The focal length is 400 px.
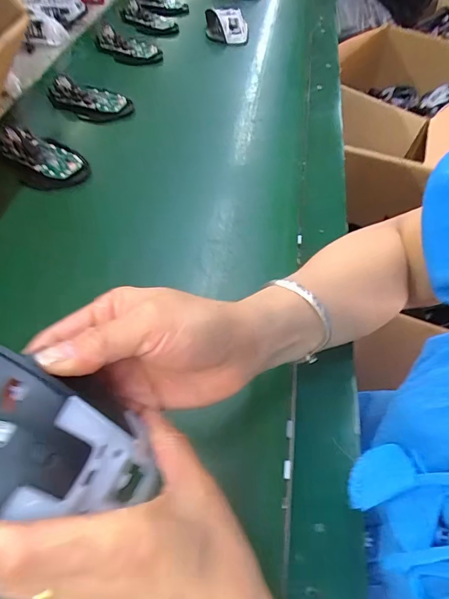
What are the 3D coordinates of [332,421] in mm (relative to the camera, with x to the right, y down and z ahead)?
(81, 92, 298)

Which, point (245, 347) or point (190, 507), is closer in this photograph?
point (190, 507)

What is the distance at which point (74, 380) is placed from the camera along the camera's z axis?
18.4 cm

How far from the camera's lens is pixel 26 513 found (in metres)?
0.159

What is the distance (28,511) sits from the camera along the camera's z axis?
160 millimetres

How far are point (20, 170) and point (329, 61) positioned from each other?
0.542 m

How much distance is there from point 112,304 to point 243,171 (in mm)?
615

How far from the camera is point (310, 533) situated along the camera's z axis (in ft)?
0.830

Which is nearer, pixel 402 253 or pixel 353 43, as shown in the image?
pixel 402 253

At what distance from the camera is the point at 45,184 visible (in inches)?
17.53

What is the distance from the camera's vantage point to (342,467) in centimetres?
27.8

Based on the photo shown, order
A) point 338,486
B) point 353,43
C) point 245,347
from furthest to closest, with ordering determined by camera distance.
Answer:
point 353,43, point 338,486, point 245,347

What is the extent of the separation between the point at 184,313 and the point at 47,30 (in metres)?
0.678

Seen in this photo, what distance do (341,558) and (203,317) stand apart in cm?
18.0

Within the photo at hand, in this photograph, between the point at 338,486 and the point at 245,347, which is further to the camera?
the point at 338,486

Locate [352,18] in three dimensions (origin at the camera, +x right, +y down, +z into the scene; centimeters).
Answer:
(47.5, -104.1, 146.9)

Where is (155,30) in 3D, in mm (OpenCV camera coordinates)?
(-128, -496, 730)

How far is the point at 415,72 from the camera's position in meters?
1.336

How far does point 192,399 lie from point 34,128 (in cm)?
49.8

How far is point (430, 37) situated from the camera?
1.371 metres

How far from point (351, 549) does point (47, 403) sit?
0.692 ft

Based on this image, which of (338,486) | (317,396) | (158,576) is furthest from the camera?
(317,396)

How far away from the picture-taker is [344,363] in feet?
1.029
